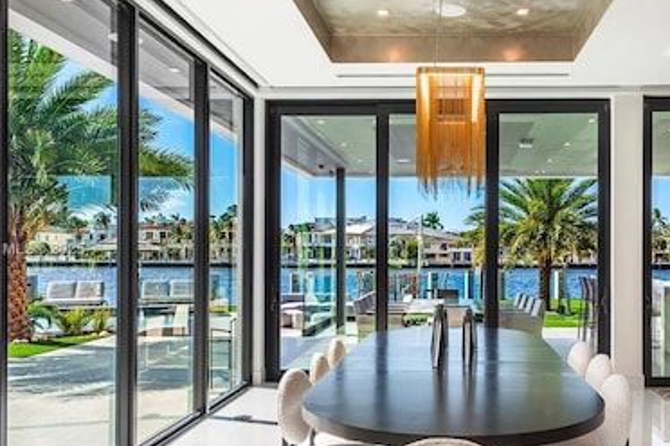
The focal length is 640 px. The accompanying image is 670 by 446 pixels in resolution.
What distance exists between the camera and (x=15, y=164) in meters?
3.35

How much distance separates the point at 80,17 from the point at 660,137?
5274 mm

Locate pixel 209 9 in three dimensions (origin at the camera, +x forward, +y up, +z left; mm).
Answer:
(4445, 1393, 794)

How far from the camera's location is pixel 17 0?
348 cm

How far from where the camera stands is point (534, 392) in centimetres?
250

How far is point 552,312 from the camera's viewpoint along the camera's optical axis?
6436mm

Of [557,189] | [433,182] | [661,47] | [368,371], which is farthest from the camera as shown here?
[557,189]

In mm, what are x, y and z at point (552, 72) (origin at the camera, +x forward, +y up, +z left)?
(5658, 1365, -1969)

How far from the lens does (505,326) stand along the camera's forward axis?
21.1ft

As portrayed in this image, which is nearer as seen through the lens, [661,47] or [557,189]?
[661,47]

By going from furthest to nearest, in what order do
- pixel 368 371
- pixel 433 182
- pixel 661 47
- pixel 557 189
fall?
pixel 557 189 > pixel 661 47 > pixel 433 182 > pixel 368 371

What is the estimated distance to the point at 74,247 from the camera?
12.5 ft

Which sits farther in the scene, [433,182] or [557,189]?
[557,189]

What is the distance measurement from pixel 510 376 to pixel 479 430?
0.92m

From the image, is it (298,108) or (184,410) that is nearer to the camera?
(184,410)

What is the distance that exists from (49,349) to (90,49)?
5.69 feet

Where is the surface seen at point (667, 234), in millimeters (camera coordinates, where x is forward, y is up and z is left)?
(6159, -114, -3397)

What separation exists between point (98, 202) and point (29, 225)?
61 cm

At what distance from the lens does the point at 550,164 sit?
21.3 feet

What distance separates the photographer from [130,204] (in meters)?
4.31

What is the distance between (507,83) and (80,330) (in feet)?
14.1

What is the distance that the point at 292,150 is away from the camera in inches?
275

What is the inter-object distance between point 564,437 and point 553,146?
5028mm
